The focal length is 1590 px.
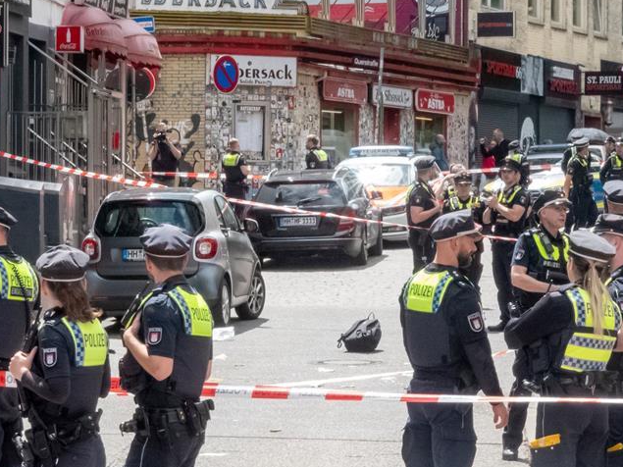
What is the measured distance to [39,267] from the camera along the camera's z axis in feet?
21.7

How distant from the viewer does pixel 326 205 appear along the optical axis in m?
25.0

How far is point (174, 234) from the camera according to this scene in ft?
23.4

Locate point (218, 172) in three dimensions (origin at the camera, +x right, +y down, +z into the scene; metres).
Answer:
(-2.16, -1.42, 36.93)

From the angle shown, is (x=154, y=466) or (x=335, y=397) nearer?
(x=154, y=466)

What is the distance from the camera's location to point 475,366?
7504 mm

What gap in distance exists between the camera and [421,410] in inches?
301

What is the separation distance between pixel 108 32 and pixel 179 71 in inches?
398

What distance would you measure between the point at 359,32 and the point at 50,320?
124 feet

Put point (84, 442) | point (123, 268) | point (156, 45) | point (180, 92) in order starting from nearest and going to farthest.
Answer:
1. point (84, 442)
2. point (123, 268)
3. point (156, 45)
4. point (180, 92)

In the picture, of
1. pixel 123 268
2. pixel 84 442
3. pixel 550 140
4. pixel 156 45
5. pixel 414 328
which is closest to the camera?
pixel 84 442

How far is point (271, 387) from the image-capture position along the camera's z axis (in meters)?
13.6

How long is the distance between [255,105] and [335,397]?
32.2 metres

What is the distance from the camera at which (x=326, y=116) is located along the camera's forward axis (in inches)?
1690

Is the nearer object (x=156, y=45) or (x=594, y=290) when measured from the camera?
(x=594, y=290)

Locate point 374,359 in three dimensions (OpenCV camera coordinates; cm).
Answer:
(63, 126, 1588)

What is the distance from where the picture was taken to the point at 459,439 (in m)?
7.57

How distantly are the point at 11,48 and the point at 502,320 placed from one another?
43.5 feet

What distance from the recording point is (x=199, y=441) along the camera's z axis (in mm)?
7008

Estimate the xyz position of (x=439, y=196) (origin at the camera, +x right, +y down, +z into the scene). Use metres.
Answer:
(1.50, -0.43, 18.74)

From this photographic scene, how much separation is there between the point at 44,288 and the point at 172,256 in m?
0.66

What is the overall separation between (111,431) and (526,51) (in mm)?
43473

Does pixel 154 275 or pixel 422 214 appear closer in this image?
pixel 154 275
